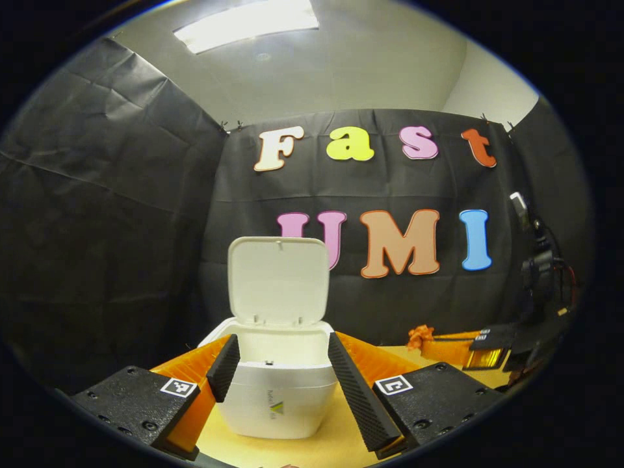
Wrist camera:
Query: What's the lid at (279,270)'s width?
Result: Around 198 mm, I'd say.
